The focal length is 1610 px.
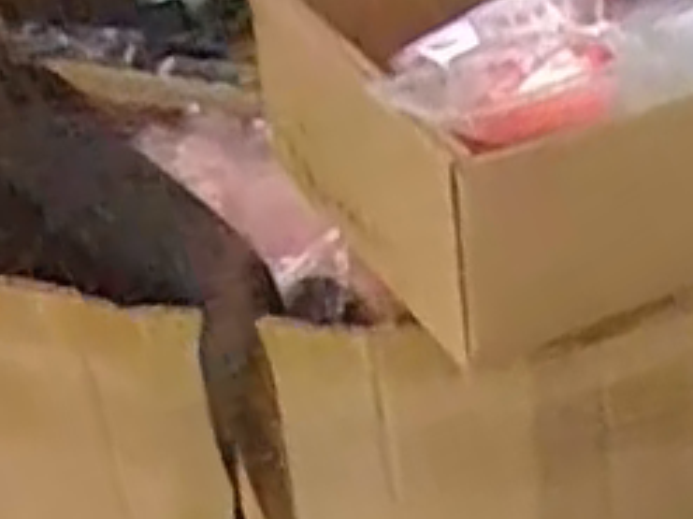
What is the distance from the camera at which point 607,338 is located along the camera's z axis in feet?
2.354

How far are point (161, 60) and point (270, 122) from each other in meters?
0.110

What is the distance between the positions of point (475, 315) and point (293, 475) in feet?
0.493

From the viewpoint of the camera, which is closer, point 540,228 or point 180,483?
point 540,228

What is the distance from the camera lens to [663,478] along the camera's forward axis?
0.778 meters

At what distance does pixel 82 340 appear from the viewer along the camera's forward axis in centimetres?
78.2

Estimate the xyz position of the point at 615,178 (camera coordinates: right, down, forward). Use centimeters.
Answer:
(11.0, -3.3, 65.5)

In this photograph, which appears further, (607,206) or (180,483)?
(180,483)

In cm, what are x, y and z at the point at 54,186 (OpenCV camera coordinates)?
(-18.0, -4.5, 101.7)

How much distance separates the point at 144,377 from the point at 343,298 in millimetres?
124

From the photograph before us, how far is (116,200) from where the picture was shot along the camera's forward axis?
1005mm

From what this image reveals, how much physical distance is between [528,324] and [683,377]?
0.095 metres

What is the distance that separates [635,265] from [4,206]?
48.5cm

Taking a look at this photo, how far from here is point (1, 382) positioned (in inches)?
32.59

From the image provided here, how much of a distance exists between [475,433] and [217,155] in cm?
28.5

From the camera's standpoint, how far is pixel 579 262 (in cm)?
68.3

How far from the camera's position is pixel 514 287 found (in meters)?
0.681

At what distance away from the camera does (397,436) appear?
2.490ft

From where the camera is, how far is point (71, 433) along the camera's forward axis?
85.3cm

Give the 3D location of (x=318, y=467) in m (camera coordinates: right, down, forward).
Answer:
(-0.013, 0.100, 0.776)
